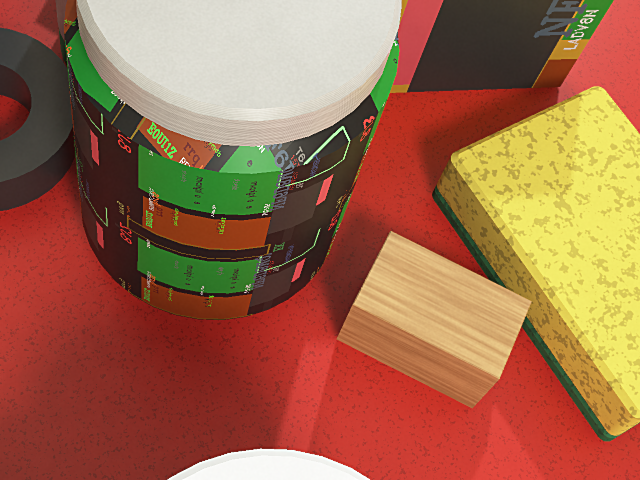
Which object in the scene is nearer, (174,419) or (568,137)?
(174,419)

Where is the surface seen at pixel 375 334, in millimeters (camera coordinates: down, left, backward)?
(30, -17, -334)

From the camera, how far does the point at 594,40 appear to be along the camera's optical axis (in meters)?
0.424

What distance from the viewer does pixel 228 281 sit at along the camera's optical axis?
1.029ft

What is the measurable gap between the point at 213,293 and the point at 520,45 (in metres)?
0.147

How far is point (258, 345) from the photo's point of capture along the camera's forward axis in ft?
1.132

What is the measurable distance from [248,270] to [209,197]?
46mm

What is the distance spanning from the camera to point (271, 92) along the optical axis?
9.64 inches

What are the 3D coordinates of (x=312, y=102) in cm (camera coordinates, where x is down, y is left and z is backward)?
(-3.2, 0.2, -24.6)

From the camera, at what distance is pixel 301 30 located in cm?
25.4

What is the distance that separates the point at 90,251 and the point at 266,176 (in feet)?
0.364

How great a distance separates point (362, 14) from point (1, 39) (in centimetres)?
15.5

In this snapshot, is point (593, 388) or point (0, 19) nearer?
point (593, 388)

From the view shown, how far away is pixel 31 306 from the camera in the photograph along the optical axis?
339 mm

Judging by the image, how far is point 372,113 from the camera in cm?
27.0

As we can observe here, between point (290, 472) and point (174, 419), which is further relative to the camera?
point (174, 419)

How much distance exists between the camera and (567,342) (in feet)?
1.115

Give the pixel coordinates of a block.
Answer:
[434,320]
